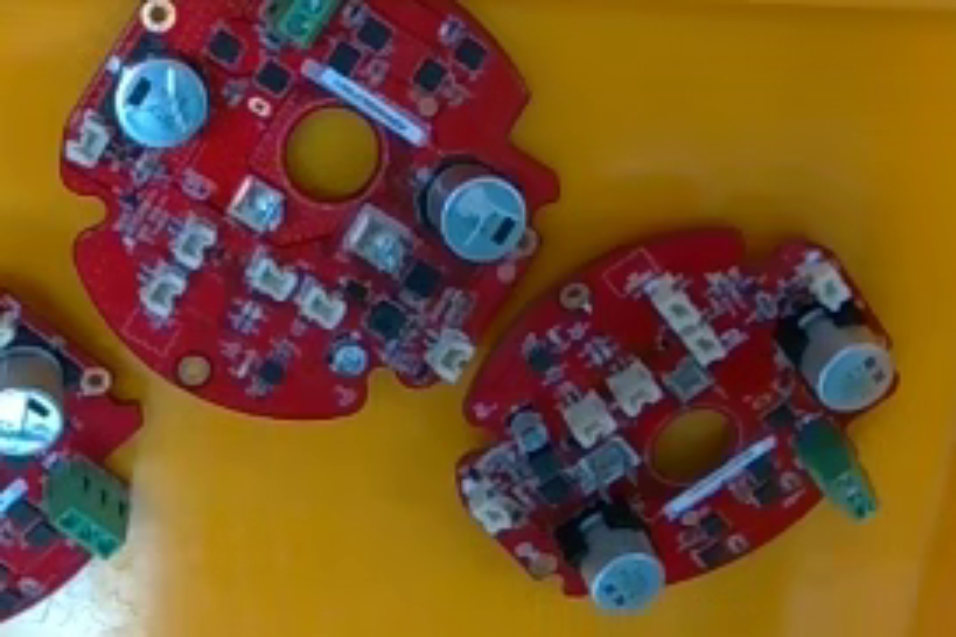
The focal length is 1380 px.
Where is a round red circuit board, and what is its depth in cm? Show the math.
Position in the image: (208, 250)
Edges: (106, 203), (544, 203)
Apparent span = 544 - 106 = 438 px
Physical span: about 8.6 cm
Depth = focal length * physical span / apparent span = 1380 * 8.6 / 438 = 27.1 cm
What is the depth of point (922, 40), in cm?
27.2
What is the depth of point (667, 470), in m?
0.296
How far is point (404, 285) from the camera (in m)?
0.270
